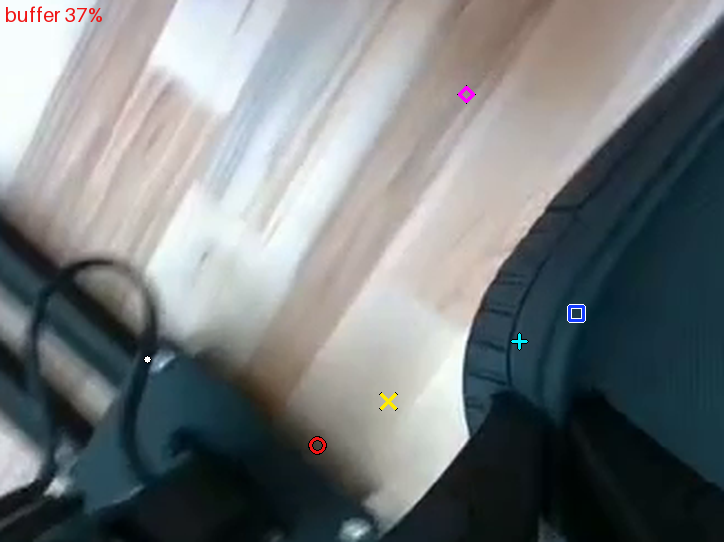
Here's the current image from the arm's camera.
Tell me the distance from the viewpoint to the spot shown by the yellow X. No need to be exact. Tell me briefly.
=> Somewhere near 297 mm.
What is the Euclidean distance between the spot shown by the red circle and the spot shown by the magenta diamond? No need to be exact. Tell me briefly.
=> Looks like 160 mm.
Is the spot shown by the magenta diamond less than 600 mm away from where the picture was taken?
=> yes
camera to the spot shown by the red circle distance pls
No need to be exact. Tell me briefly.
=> 315 mm or so.
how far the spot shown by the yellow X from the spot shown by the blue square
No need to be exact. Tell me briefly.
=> Just about 205 mm.
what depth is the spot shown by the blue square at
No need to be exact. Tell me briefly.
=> About 99 mm.
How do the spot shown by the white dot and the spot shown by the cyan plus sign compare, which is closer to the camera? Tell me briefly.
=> Closer: the spot shown by the cyan plus sign
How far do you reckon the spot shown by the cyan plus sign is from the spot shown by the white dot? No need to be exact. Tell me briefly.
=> I'd say 244 mm.
